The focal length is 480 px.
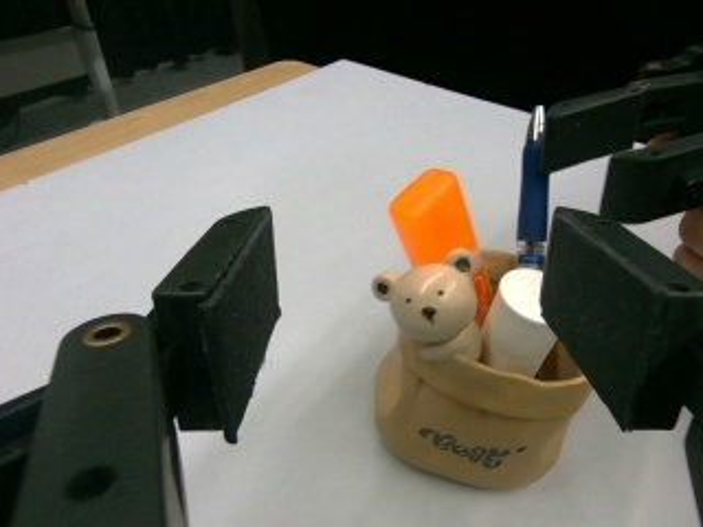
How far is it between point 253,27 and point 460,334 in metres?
1.481

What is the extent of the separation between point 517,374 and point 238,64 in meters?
2.581

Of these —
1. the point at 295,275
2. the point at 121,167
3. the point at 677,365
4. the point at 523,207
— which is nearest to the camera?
the point at 677,365

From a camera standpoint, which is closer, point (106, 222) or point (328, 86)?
point (106, 222)

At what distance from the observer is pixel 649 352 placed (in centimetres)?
7.1

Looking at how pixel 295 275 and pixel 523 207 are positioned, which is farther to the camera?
pixel 295 275

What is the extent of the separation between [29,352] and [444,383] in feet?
0.707

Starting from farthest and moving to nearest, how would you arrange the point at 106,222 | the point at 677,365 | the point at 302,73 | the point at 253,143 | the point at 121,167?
the point at 302,73
the point at 253,143
the point at 121,167
the point at 106,222
the point at 677,365

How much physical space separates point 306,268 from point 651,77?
0.683 feet

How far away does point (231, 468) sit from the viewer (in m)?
0.206

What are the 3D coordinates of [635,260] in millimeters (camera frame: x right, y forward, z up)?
(48, 77, 1)

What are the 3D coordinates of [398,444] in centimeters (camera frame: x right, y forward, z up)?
(2.0, 20.0, -7.6)

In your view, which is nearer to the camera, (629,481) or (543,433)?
(543,433)

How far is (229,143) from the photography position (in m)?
0.432

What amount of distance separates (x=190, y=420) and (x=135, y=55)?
250.5 centimetres

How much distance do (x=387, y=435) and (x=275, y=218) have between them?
19.3cm

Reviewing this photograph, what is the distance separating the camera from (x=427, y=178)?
0.161m

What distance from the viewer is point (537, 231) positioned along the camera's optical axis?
187 mm

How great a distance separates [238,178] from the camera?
1.271ft

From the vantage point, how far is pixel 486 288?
19.0 centimetres

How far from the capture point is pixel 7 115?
5.996 feet

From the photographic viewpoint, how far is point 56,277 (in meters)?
0.294

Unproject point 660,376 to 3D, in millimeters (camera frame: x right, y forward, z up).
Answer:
(49, 72, -18)
